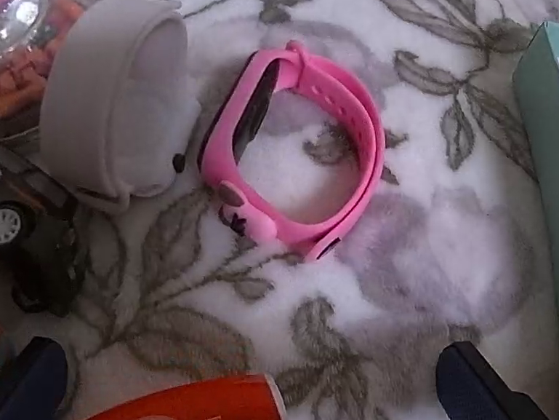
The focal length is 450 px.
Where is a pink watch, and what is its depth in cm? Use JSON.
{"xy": [270, 70], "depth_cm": 13.1}
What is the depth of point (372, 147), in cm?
12.2
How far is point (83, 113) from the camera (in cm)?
9.8
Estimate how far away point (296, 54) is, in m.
0.134
